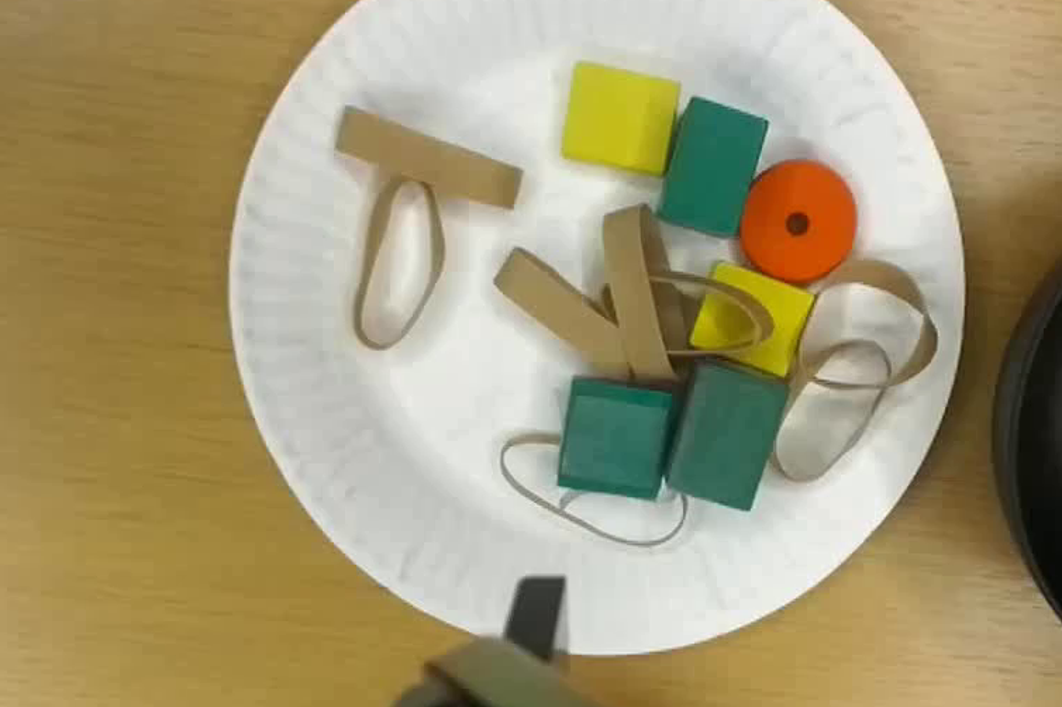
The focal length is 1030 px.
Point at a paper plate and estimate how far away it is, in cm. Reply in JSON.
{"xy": [452, 52], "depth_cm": 31.3}
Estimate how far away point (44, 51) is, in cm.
31.8
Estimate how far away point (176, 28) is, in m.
0.318
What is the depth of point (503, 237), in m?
0.331
